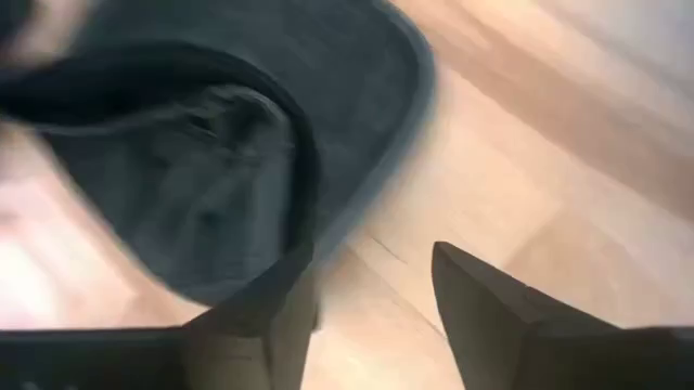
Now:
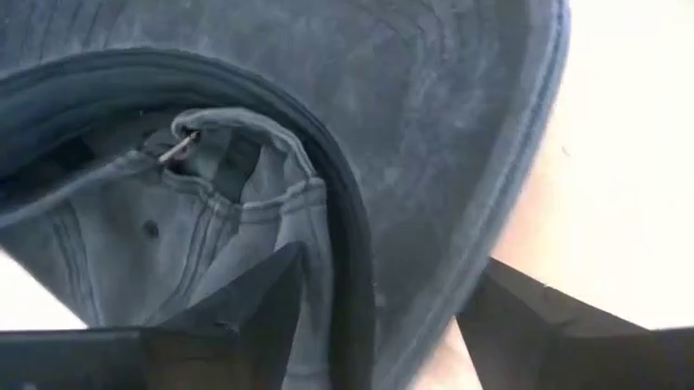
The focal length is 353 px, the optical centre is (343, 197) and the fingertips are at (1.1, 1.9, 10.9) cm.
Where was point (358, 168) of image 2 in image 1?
[318, 140]
